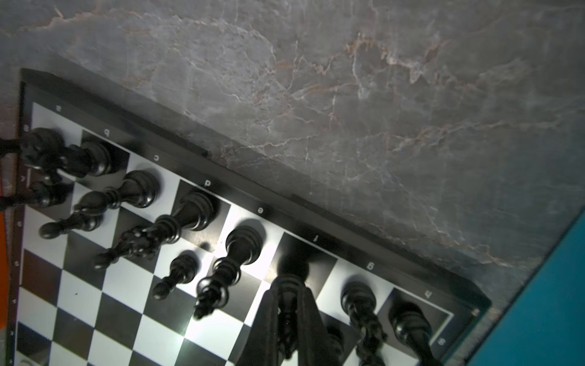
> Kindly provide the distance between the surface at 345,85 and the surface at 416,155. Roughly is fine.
5 centimetres
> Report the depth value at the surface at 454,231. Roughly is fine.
11 centimetres
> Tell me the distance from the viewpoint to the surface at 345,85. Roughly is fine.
11 centimetres
